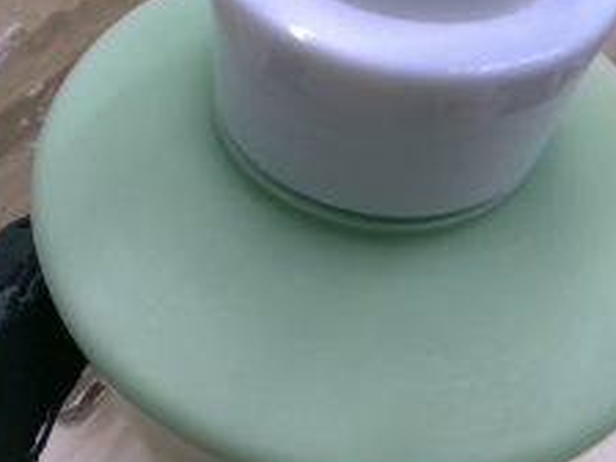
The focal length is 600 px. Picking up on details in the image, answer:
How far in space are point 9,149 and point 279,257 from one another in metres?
0.28

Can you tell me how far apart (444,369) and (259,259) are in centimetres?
2.1

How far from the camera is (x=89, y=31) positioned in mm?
325

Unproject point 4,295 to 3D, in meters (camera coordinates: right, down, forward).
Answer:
(-0.037, 0.008, 0.071)

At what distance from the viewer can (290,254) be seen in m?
0.06

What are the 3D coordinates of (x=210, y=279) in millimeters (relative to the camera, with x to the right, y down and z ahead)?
(-10, 5, 60)

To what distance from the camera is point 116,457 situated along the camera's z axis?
222mm

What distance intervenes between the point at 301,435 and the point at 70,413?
202 millimetres

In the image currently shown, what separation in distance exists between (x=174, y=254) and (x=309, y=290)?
0.01 meters

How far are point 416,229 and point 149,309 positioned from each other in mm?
29

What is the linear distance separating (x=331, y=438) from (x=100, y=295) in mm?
27

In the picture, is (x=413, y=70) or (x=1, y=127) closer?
(x=413, y=70)

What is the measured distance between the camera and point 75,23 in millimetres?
315

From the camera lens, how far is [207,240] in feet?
0.20

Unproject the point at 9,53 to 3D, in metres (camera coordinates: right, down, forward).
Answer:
(-0.150, -0.089, 0.288)

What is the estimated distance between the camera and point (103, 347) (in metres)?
0.06

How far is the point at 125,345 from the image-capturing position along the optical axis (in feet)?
0.19

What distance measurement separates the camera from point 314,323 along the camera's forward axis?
0.06 m

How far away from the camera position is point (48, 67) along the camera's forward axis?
314mm

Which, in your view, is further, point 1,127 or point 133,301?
point 1,127
